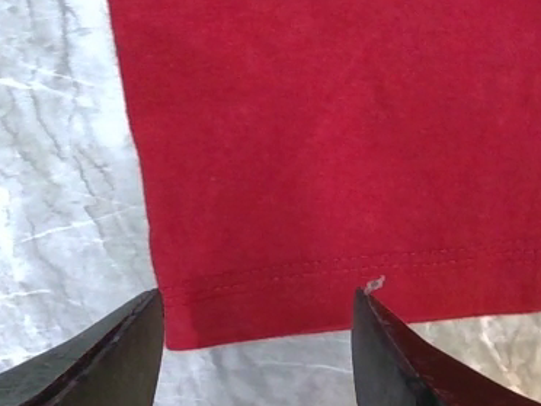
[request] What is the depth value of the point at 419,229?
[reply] 0.176 metres
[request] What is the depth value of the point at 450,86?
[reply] 0.160 metres
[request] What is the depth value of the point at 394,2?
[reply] 0.152 metres
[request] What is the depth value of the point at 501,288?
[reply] 0.183 metres
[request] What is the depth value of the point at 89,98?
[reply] 0.161 metres
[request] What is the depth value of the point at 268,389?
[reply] 0.199 metres
